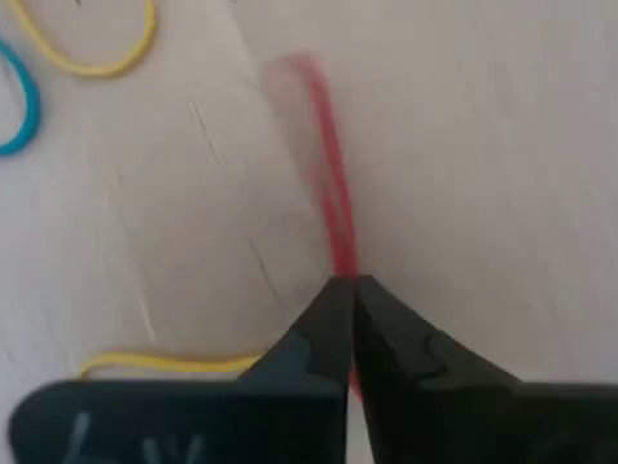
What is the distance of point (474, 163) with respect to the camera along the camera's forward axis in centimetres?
9.4

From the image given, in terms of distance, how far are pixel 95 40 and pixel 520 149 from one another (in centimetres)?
9.7

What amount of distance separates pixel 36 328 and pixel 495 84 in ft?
0.391

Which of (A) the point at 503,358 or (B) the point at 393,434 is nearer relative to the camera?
(B) the point at 393,434

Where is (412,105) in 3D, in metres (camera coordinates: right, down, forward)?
(0.023, -0.028, 0.092)

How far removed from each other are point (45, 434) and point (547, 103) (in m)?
0.104

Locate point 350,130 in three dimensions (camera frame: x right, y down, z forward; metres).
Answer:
(0.009, -0.023, 0.093)

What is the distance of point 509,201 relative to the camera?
0.095 meters

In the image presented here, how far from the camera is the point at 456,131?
93 millimetres

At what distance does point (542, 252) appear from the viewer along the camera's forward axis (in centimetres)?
9.6

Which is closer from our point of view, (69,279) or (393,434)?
(393,434)

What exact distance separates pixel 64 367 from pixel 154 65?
0.074 m

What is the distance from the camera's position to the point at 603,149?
9.3cm

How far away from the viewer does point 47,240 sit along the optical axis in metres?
0.096

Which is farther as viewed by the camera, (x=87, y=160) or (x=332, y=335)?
(x=87, y=160)

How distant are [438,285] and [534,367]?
0.031 metres

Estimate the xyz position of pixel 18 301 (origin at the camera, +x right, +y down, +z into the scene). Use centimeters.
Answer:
(-6.8, 1.6, 9.8)

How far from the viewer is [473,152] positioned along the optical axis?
9.3 centimetres

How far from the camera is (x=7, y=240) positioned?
9.6 centimetres

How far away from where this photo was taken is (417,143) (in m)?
0.093
